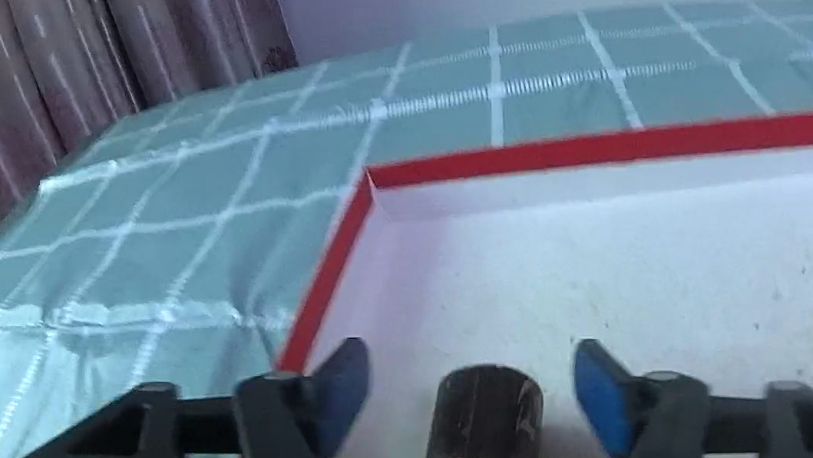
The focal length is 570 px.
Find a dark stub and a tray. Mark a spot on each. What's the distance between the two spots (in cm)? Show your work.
Dark stub: pixel (483, 437), depth ≈ 14.2 cm
Tray: pixel (719, 132), depth ≈ 26.2 cm
Offset across the image ≈ 15.4 cm
Depth offset = 26.2 − 14.2 = 12.0 cm
Total distance = √(offset across the image² + depth offset²) = √(15.4² + 12.0²) = 19.5 cm
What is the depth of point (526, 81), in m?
0.42
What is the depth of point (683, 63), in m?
0.41
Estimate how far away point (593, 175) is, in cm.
27.7
